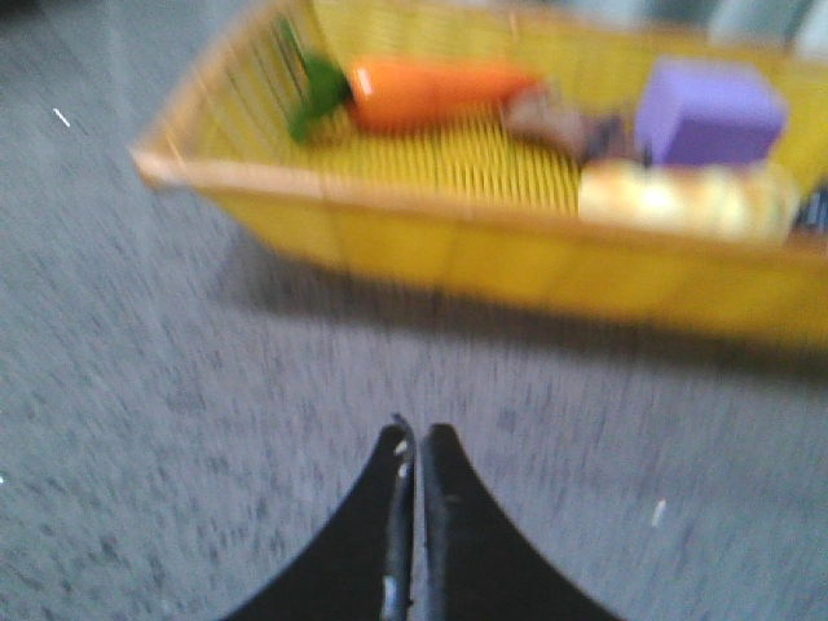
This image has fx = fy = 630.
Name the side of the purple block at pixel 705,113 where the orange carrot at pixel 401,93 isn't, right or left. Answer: right
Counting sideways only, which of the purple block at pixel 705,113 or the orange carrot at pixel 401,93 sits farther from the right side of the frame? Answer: the orange carrot
